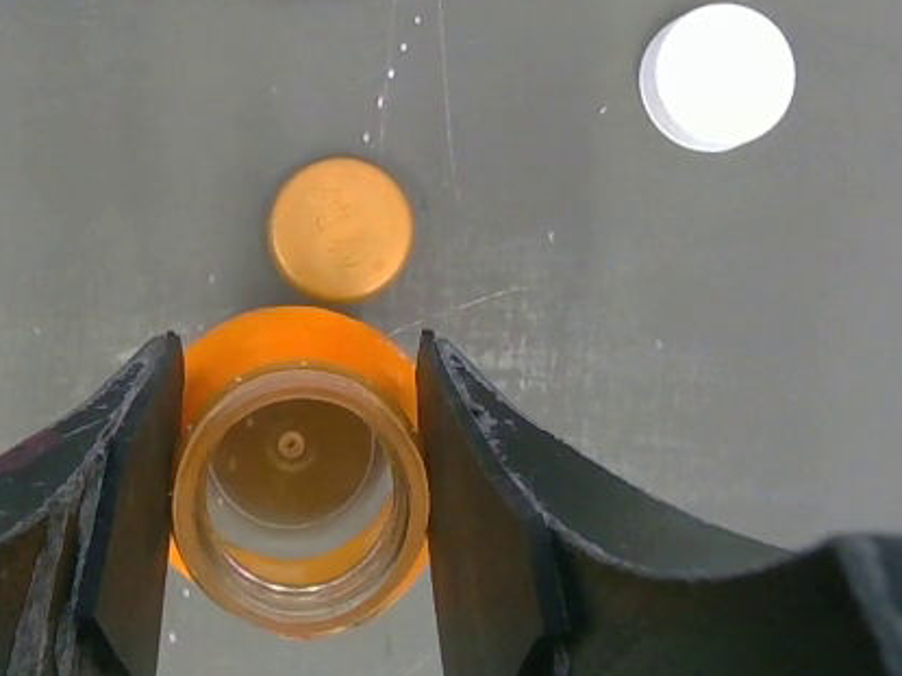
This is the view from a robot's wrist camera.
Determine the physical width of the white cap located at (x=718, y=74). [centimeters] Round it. About 4 cm.
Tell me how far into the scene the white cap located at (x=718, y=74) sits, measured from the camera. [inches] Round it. It's roughly 9 in from the lens.
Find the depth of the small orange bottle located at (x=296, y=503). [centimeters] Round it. 15 cm, roughly.
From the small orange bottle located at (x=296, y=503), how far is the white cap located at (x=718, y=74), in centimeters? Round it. approx 17 cm
